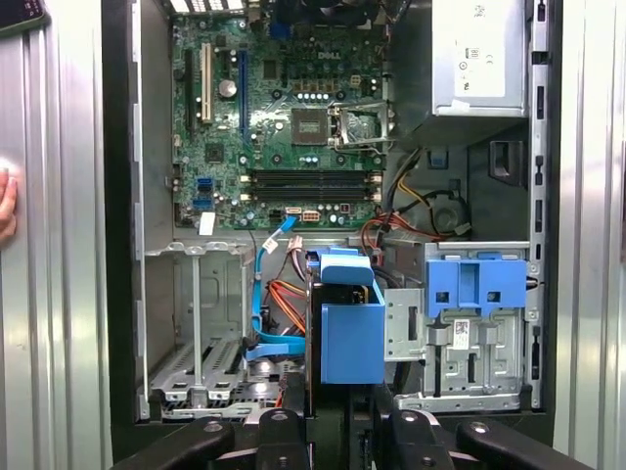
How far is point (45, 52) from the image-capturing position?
45.2cm

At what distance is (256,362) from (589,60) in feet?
1.800

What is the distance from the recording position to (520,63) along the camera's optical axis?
317 millimetres

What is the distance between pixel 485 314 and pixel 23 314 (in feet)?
1.672

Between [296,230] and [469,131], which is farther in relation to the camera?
[296,230]

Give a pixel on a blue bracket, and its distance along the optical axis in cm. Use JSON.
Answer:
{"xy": [474, 286], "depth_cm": 31.4}

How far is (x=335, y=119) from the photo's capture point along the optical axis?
1.470 feet

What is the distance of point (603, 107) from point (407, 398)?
0.452 m

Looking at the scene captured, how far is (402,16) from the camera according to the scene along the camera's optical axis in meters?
0.396

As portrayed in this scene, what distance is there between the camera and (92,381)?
46.8cm

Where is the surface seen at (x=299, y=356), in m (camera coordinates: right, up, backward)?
(-0.014, -0.123, -0.409)

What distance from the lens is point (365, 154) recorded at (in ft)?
1.474

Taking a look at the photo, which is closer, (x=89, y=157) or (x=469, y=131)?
(x=469, y=131)

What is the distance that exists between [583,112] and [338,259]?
1.699 feet

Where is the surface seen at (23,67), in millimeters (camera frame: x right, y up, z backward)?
(-341, 204, -452)

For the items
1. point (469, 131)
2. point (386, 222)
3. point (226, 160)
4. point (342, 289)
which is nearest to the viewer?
point (342, 289)

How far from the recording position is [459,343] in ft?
1.045

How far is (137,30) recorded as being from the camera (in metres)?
0.292
